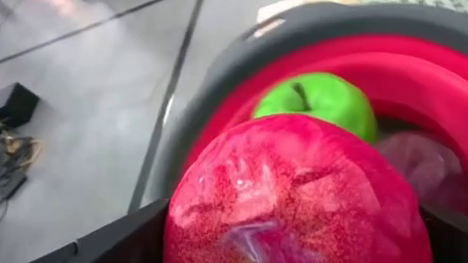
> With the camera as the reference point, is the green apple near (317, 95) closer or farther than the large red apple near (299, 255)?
Farther.
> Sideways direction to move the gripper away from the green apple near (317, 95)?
Left.
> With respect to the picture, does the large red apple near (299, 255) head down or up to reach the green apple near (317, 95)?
Up.
